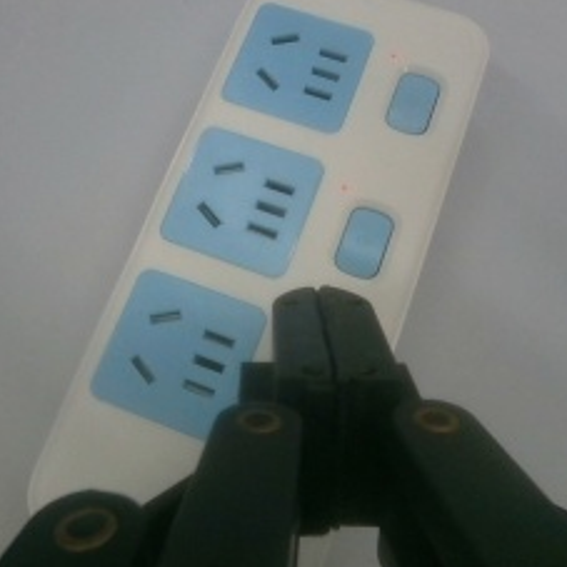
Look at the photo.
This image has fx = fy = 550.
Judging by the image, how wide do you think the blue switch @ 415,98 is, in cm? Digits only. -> 1.1
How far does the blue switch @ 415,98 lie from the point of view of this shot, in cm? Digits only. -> 14.6
